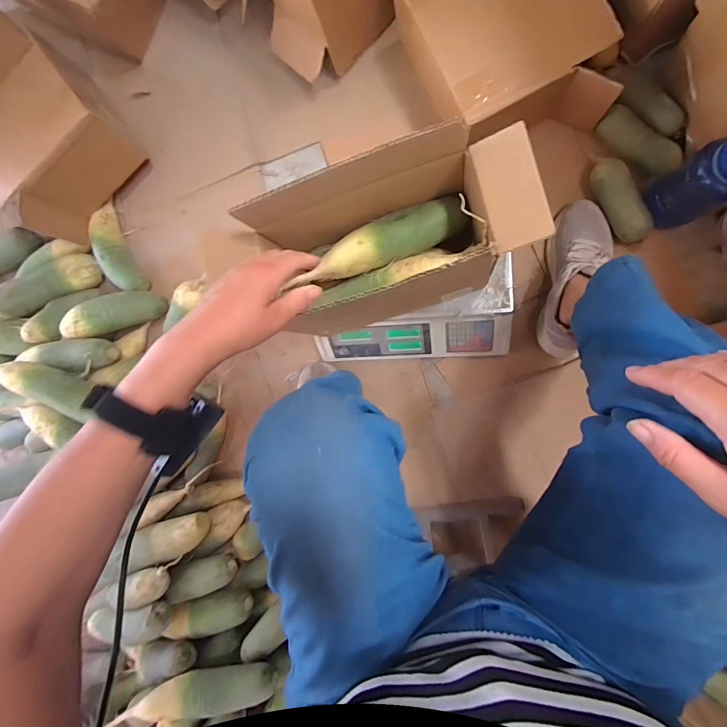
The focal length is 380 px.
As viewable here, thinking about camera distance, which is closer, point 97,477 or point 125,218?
point 97,477

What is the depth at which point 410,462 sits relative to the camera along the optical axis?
0.74m

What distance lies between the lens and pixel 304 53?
0.64m

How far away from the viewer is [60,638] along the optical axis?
0.876 feet

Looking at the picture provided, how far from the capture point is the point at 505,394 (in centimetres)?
67.9

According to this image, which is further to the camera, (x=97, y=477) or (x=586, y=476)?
(x=586, y=476)

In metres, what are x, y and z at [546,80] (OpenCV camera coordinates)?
(0.266, -0.408, 0.511)

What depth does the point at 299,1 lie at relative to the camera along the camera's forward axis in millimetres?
558

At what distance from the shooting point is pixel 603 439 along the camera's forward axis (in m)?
0.31

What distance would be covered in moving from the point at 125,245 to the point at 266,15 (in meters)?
0.50

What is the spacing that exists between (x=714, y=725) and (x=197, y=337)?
839mm

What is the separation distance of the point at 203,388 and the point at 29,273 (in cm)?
38.4

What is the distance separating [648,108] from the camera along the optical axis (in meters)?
0.57

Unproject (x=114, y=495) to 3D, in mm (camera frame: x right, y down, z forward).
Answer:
(-169, 90, 284)

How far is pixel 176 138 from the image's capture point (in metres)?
0.75

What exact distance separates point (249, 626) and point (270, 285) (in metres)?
0.65

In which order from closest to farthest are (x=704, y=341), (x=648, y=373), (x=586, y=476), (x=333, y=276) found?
(x=648, y=373), (x=704, y=341), (x=586, y=476), (x=333, y=276)

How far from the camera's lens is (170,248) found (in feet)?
2.56

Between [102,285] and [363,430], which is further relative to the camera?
[102,285]

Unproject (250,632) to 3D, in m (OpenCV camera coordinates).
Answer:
(-0.189, 0.460, 0.706)

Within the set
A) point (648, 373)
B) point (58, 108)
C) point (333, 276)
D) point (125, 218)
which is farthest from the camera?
point (125, 218)

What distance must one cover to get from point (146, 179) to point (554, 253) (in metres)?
0.79

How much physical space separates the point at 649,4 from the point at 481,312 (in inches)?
19.42
